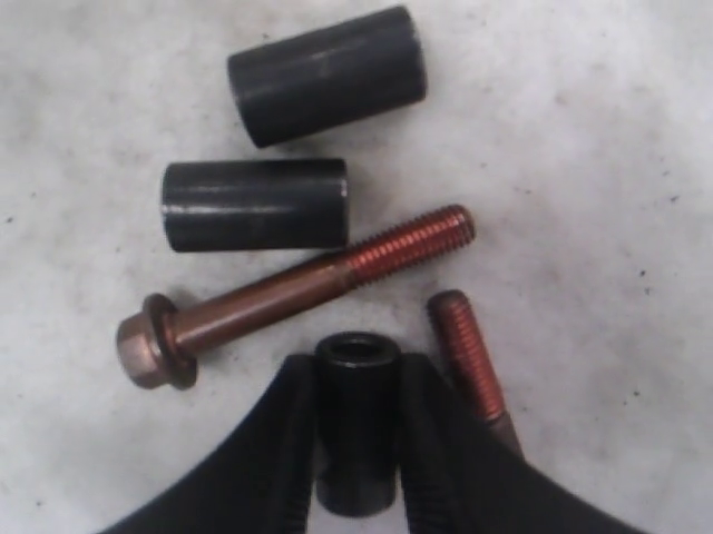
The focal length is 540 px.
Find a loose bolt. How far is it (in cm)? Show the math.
Pixel: (291, 294)
Edge pixels: (123, 366), (402, 223)
Size in the image = √((402 − 123)² + (366 − 223)²) = 314 px
Physical size ≈ 6.1 cm
Depth = focal length × physical size ÷ size in the image = 540 × 6.1 ÷ 314 = 10.5 cm
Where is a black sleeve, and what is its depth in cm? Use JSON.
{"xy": [357, 435], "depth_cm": 10.8}
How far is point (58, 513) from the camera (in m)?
0.126
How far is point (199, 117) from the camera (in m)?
0.110
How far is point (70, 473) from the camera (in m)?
0.125
